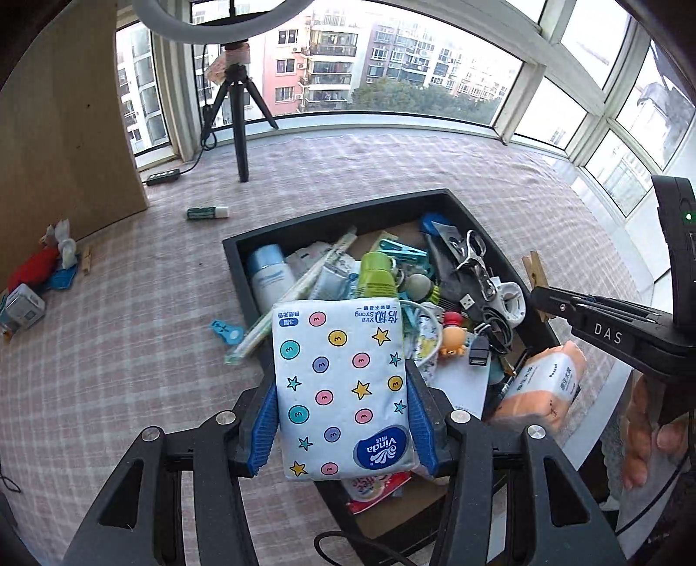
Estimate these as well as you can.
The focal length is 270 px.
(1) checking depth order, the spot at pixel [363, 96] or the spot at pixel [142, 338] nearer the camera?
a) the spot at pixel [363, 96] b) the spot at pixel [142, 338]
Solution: b
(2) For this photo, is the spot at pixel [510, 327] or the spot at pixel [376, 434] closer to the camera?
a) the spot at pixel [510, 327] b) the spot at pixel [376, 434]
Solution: b
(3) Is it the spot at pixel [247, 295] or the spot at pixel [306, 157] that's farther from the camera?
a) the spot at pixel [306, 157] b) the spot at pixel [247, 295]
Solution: a
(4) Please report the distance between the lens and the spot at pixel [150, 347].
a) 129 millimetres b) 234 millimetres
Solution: b
